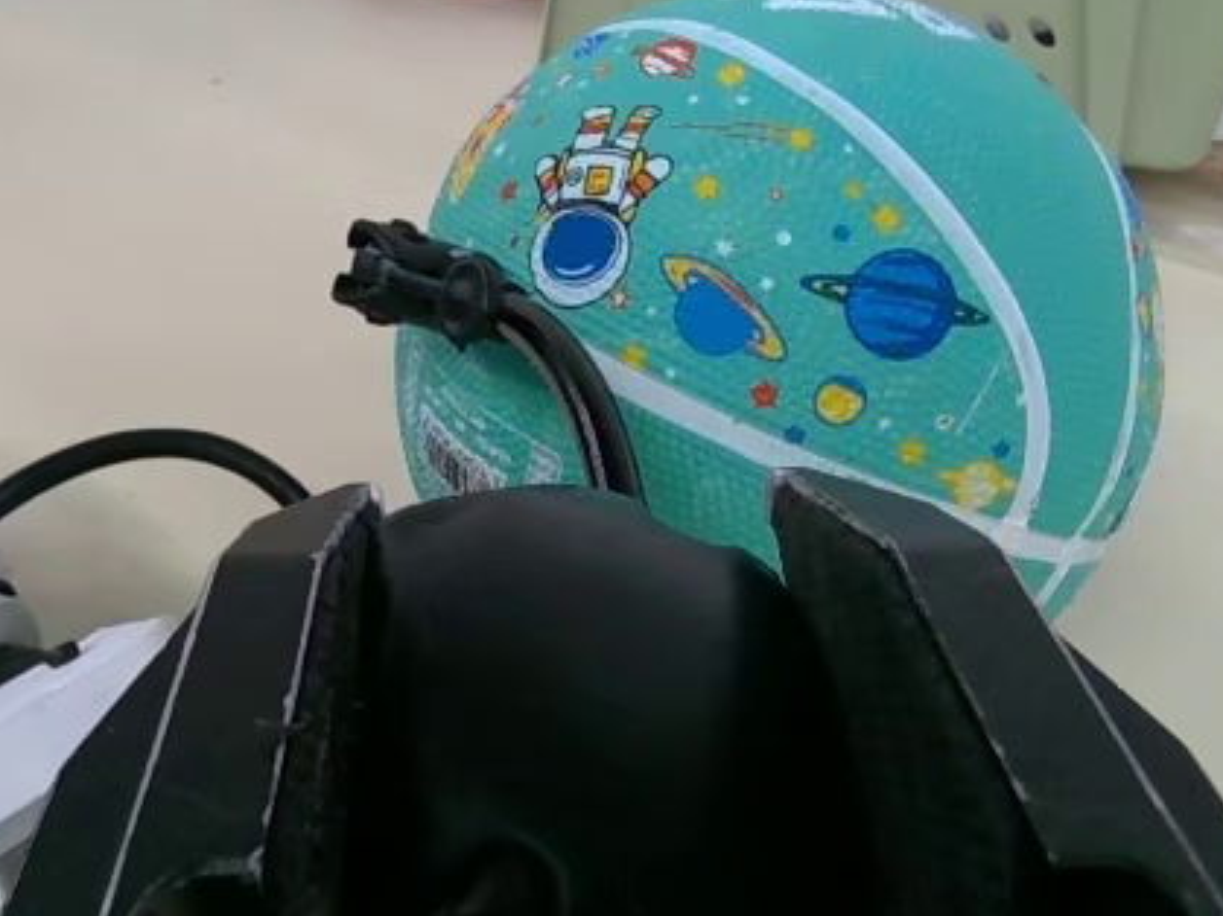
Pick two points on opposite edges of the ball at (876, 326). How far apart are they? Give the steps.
Physical size ≈ 15.3 cm
Edges: (628, 16), (1080, 581)
Size in pixels = √((1080 − 628)² + (581 − 16)²) = 724 px
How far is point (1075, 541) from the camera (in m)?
0.226
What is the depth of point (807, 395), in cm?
20.5
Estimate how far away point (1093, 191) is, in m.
0.224
